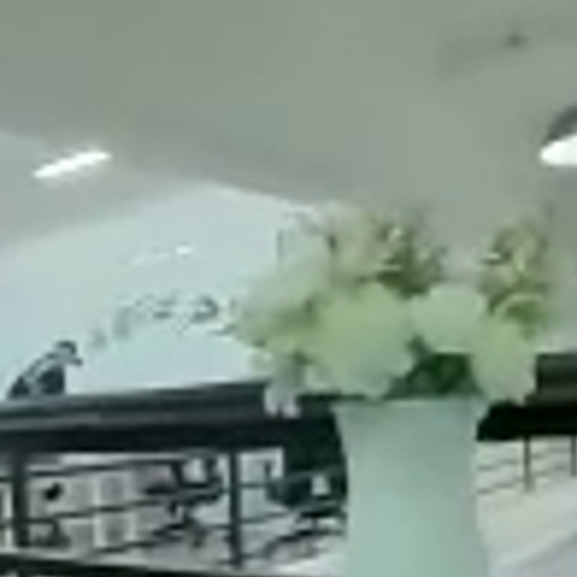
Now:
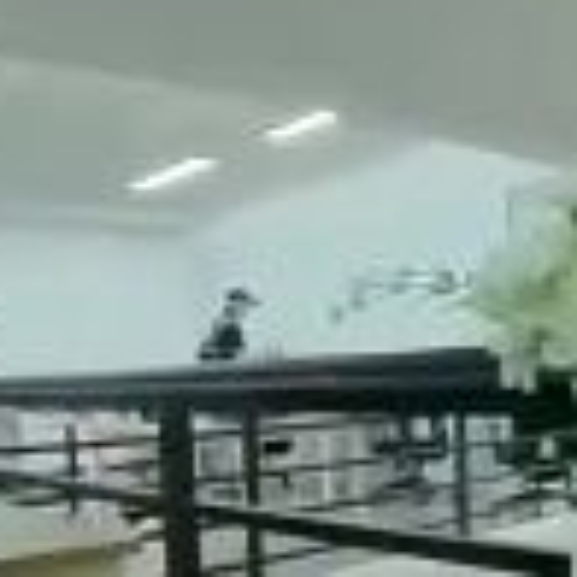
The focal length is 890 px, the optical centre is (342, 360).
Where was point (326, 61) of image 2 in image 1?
[93, 97]
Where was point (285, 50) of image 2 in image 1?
[50, 83]
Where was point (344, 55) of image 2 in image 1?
[111, 92]
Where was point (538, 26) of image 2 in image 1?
[309, 72]
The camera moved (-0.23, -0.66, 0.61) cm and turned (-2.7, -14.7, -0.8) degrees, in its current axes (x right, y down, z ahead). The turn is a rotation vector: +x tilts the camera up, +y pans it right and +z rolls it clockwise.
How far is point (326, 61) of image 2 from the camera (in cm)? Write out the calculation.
In image 1: (93, 97)
Lens distortion: too large to triangulate
Depth ≈ 425.2 cm
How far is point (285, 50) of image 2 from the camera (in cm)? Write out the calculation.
In image 1: (50, 83)
Lens distortion: too large to triangulate
Depth ≈ 407.6 cm
